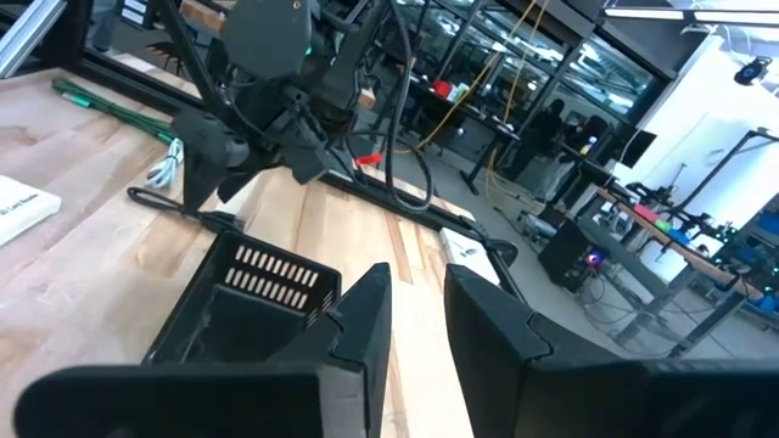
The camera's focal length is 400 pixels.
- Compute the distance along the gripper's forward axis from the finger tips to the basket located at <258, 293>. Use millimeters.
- It's 212 millimeters.
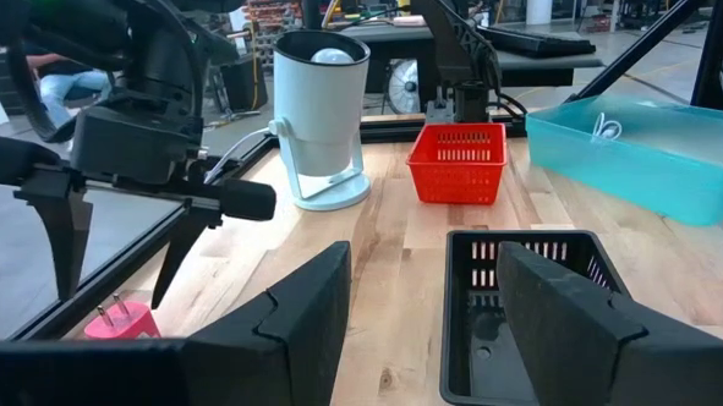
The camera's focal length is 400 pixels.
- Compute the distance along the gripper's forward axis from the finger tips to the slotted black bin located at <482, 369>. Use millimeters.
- It's 110 millimeters.
